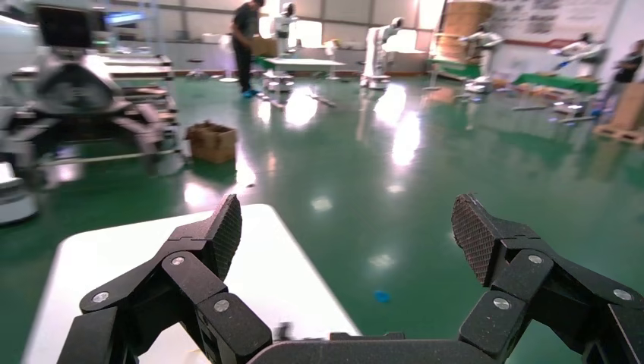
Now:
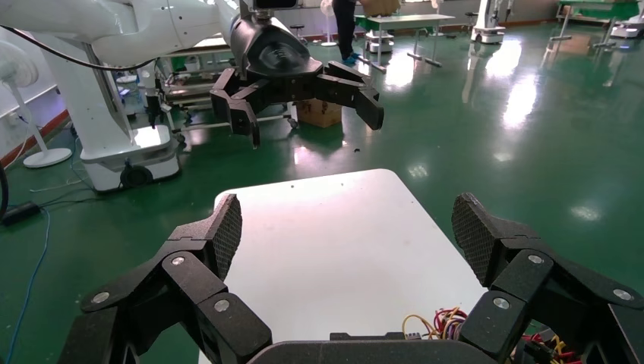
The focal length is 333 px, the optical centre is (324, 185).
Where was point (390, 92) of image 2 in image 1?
[288, 128]
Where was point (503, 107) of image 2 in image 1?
[390, 145]
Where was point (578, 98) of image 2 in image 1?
[446, 139]
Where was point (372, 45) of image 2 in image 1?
[271, 84]
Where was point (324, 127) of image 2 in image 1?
[218, 163]
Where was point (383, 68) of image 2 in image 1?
[282, 106]
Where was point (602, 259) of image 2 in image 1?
[465, 276]
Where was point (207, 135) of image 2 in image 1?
[81, 170]
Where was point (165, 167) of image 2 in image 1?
[15, 208]
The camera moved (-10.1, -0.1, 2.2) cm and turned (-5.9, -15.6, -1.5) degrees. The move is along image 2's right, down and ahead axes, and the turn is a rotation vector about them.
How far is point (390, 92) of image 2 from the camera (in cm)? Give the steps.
Match in image 1: (288, 128)
Lens distortion: small
Without the rotation = (288, 128) rotated by (5.9, 15.6, 1.5) degrees = (382, 91)
Shift in x = 382 - 390 = -8 px, too small to triangulate
Depth: about 395.4 cm
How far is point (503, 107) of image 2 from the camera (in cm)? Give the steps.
Match in image 1: (390, 145)
Lens distortion: small
Without the rotation = (390, 145) rotated by (5.9, 15.6, 1.5) degrees = (496, 107)
Shift in x = 496 - 503 = -7 px, too small to triangulate
Depth: about 345.3 cm
